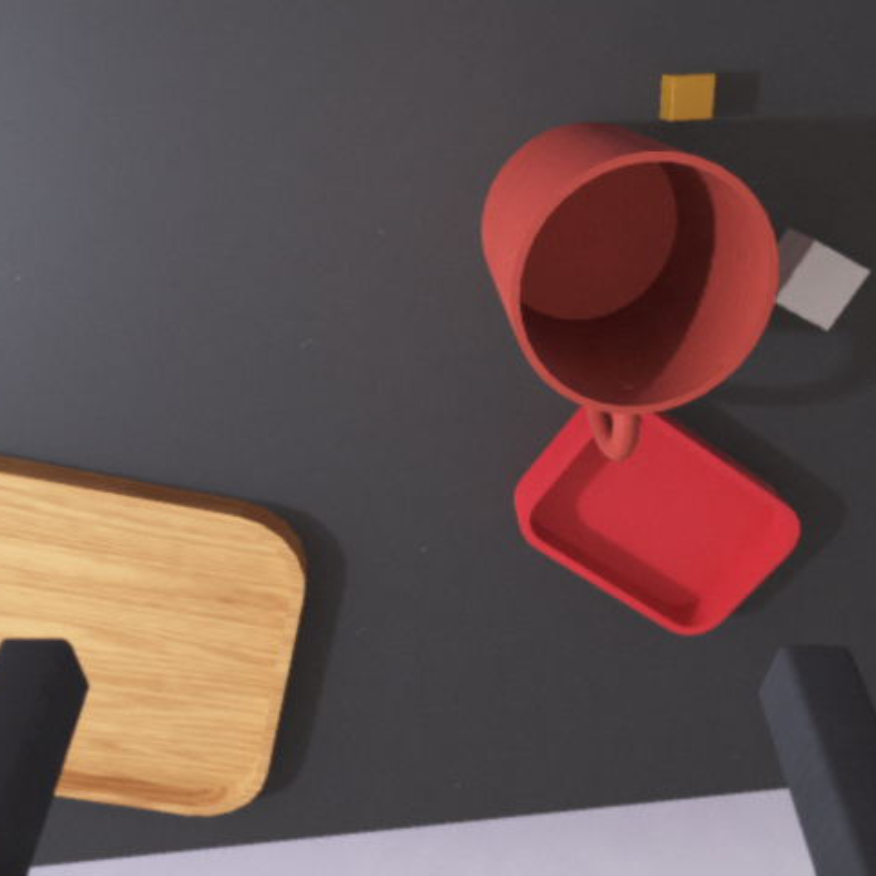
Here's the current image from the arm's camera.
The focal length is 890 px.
How much do the fingers need to go left or right to get in line with the spot at <247, 174>? Roughly is fine. Spell it out.

left by eight centimetres

Compute the lateral displacement of the cube at pixel <687, 95> from the center of the fingertips. Roughly is fine. Spell it out.

right by ten centimetres

how far till the fingertips are even with the tray at pixel <656, 521>
Roughly is fine. Spell it out.

twenty-five centimetres

left shift needed to align gripper with the mug at pixel <628, 271>?

no

Which one's closer to my fingers, the tray at pixel <101, 579> or the cube at pixel <814, 280>?

the cube

